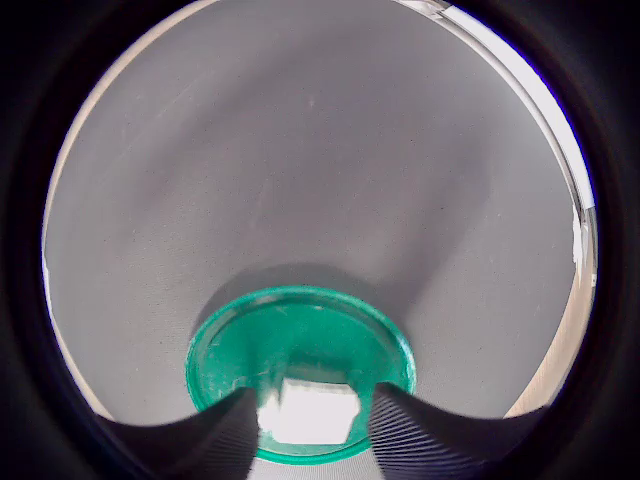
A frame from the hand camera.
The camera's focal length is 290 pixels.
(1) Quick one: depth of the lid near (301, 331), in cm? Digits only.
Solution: 8.7
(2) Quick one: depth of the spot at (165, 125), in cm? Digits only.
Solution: 8.2
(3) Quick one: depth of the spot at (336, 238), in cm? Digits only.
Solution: 9.0
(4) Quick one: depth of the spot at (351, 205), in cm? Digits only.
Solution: 9.1
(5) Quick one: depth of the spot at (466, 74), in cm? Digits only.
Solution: 9.7
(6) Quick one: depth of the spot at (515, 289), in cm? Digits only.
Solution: 10.0
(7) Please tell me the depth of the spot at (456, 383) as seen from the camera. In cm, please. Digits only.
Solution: 9.7
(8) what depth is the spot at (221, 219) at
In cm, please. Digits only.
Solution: 8.6
